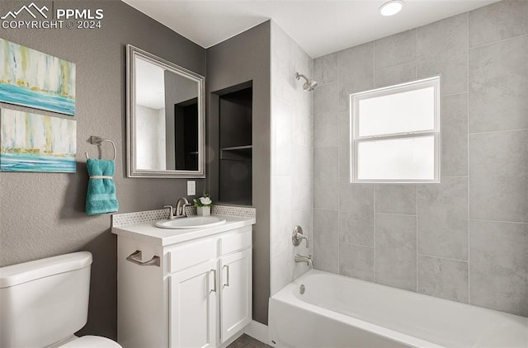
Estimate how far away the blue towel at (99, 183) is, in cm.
157.7
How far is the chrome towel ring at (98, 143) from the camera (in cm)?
165.8
